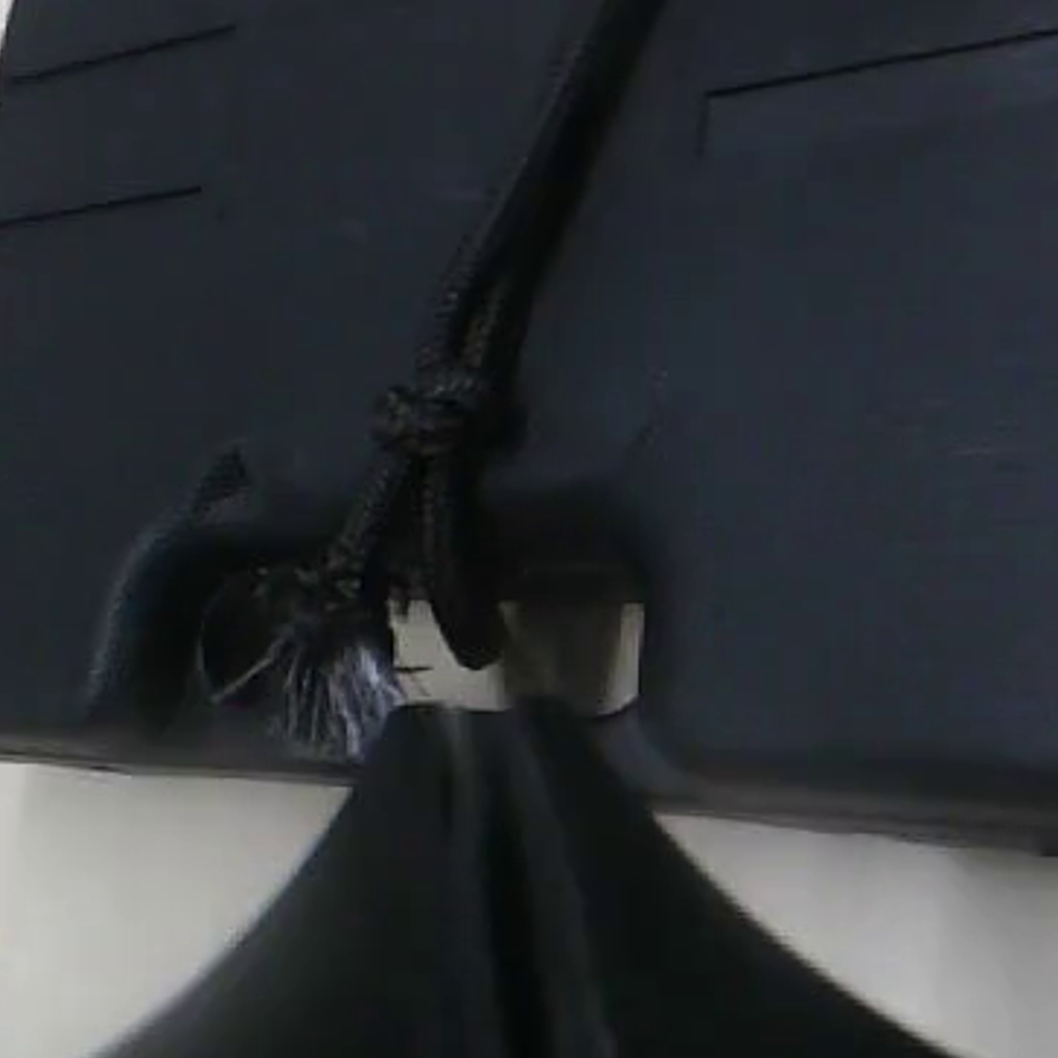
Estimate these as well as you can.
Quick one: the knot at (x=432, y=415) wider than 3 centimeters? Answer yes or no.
No
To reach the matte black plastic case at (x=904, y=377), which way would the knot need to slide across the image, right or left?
Right
